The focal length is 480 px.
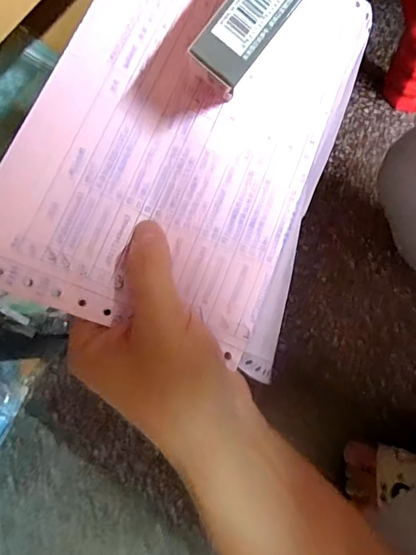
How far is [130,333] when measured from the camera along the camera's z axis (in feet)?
0.754

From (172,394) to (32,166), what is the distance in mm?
117

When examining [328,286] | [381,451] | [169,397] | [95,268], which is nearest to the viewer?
[169,397]

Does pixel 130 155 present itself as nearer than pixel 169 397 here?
No

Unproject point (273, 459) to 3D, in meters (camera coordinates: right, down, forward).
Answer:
(0.031, 0.079, 0.229)

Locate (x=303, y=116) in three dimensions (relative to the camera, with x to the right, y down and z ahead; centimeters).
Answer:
(5.6, -9.4, 26.3)

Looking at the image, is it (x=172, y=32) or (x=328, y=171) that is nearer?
(x=172, y=32)

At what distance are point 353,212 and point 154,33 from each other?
50.6cm

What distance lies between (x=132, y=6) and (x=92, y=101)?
5.7cm

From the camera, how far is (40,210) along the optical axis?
0.222 m

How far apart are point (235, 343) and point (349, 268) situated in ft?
1.563

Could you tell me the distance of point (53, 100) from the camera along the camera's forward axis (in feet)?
0.739

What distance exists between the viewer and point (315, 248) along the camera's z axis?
68.2 centimetres

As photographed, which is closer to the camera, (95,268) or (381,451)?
(95,268)

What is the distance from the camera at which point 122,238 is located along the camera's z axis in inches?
9.47

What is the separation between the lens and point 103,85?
23.4 cm

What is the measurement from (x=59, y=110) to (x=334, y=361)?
52.9 centimetres

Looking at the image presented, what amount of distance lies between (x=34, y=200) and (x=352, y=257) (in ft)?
1.781

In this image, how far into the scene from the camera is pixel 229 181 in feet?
0.820

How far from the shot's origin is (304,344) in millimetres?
661

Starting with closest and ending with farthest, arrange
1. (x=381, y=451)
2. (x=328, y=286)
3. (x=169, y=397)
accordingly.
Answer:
(x=169, y=397) → (x=381, y=451) → (x=328, y=286)

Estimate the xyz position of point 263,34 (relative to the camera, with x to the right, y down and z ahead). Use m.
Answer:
(0.022, -0.099, 0.181)

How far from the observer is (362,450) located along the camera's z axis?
62.0 centimetres
